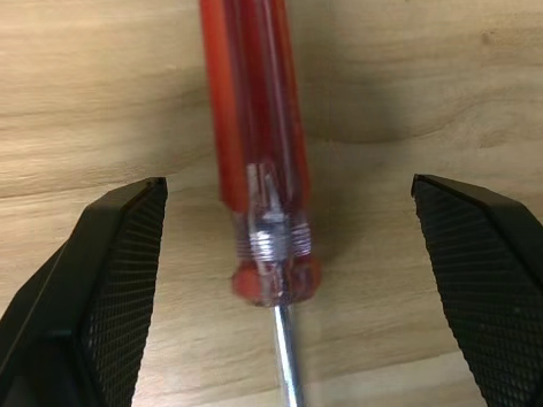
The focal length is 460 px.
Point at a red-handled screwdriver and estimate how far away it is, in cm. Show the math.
Pixel: (259, 135)
Edge pixels: (221, 197), (308, 187)
Size in pixels = √((308 - 221)² + (197 - 187)²) = 88 px
Real size ≈ 2.2 cm
Depth = focal length × real size / size in pixels = 460 × 2.2 / 88 = 11.5 cm
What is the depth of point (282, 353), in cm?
12.0
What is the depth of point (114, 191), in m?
0.092
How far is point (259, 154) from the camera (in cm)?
11.1
